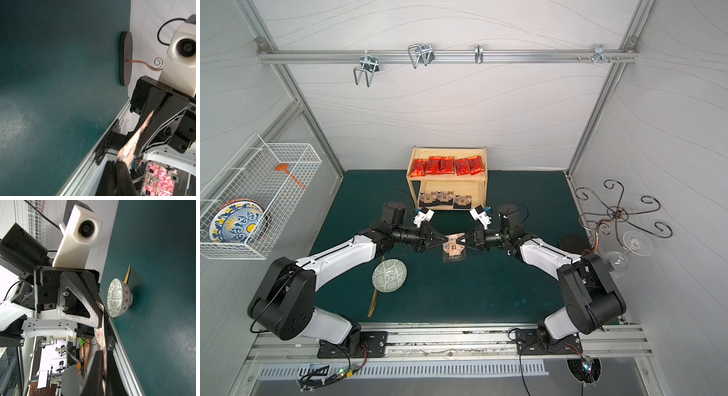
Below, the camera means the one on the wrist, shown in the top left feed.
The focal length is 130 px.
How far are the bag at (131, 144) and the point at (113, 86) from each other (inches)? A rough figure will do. 15 in
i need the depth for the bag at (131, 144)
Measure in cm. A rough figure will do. 11 cm
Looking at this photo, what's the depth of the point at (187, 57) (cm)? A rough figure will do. 11 cm
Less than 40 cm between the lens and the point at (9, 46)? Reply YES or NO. YES
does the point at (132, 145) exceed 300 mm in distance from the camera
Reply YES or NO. NO
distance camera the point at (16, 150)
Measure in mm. 208 mm
